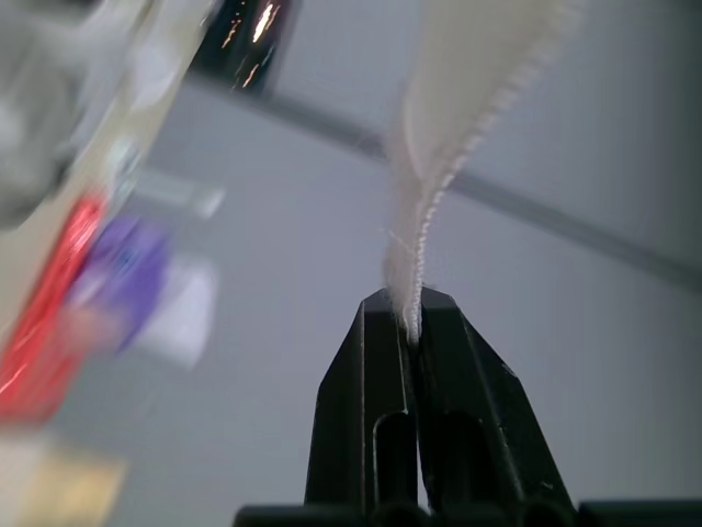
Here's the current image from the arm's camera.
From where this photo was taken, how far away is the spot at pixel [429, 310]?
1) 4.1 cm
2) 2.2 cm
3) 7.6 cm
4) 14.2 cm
3
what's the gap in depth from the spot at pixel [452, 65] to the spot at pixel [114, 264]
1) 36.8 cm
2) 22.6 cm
1
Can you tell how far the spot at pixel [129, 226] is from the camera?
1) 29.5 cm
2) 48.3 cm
2
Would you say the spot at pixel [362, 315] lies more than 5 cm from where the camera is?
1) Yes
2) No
1
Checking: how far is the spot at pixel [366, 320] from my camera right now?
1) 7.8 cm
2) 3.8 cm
1
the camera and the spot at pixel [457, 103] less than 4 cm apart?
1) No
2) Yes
1
